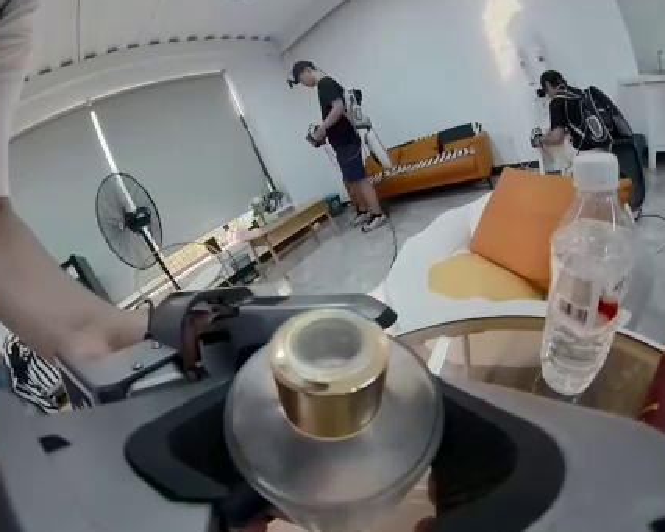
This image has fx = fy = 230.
Which one is deeper in the image, the orange sofa at column 434, row 156 or the spot at column 439, row 212?
The orange sofa at column 434, row 156.
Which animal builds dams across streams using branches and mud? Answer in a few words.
The beaver
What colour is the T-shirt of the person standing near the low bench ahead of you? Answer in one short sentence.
The person's T-shirt is black.
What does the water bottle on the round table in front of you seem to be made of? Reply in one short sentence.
The bottle seems to be made of clear plastic.
I want to know how far the standing fan at column 127, row 220 is from the camera. Measure in m. A rough figure will do.
Roughly 1.6m.
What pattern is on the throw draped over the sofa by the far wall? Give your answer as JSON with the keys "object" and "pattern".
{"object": "throw", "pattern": "stripes"}
